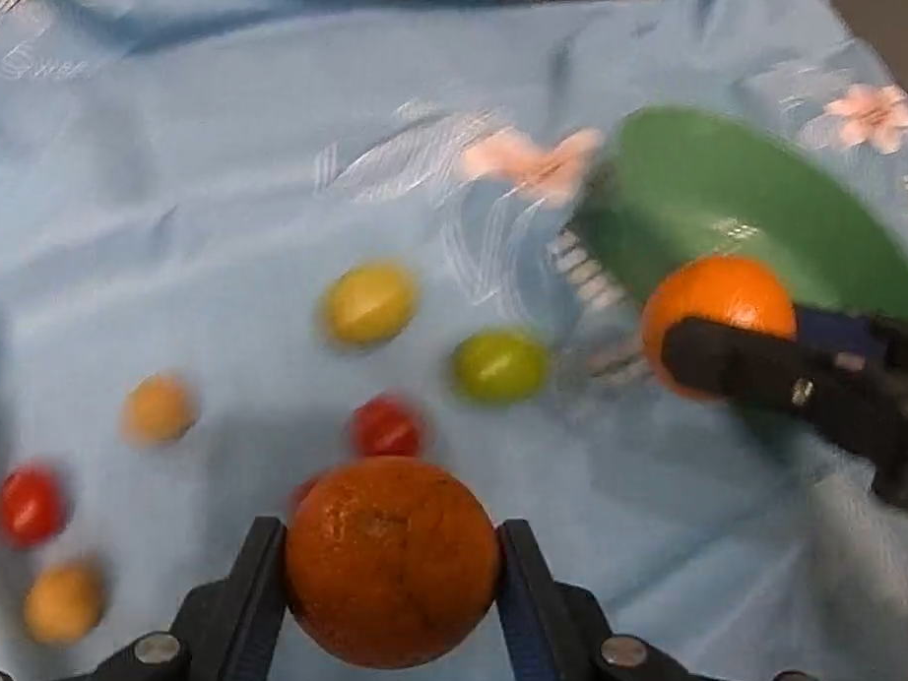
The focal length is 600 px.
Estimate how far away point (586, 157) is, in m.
0.326
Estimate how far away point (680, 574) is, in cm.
19.6
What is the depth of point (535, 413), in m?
0.251
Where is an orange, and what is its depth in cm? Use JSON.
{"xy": [394, 559], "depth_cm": 10.1}
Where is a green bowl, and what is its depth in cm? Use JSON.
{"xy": [689, 182], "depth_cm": 33.3}
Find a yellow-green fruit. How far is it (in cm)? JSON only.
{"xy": [372, 302], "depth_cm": 24.8}
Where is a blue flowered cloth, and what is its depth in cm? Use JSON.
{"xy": [93, 173], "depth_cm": 26.8}
